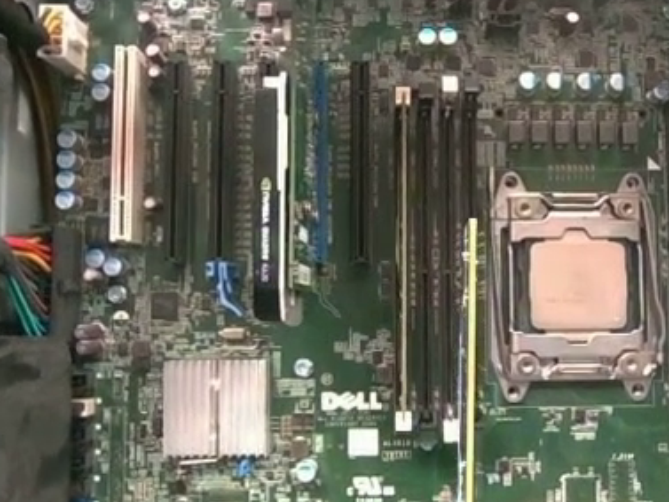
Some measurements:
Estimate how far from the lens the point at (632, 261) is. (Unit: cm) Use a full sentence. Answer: The estimated depth of the point at (632, 261) from the camera is 30.1 cm.
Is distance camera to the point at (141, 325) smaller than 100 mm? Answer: No.
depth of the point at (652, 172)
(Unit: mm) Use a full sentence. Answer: The depth of the point at (652, 172) is 309 mm.
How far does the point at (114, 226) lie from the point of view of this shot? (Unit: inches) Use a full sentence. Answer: The z-distance from the camera to the point at (114, 226) is 12.3 in.
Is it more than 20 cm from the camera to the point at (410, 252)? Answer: Yes.
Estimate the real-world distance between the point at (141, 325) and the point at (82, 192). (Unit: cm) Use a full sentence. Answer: As the crow flies, the point at (141, 325) to the point at (82, 192) is 6.5 cm.
